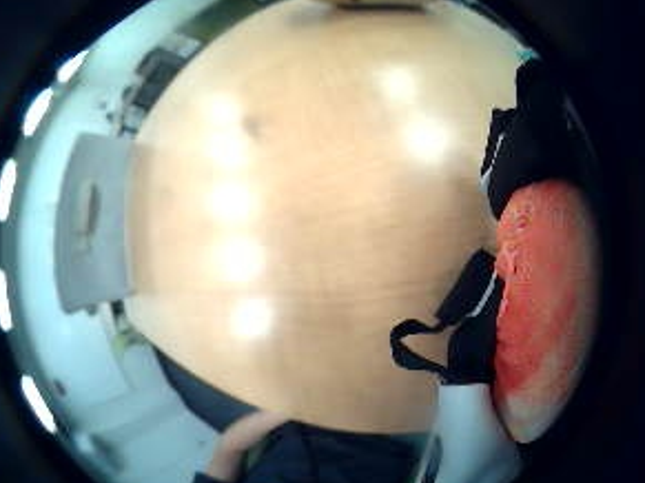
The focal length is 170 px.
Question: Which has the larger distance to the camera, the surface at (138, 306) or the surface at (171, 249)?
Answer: The surface at (138, 306)

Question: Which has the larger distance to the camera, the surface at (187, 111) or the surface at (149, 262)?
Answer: The surface at (149, 262)

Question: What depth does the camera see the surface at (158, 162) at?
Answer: 14.0 cm

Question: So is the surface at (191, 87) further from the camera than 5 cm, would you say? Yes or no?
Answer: Yes

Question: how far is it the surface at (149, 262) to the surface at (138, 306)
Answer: 10.9 cm

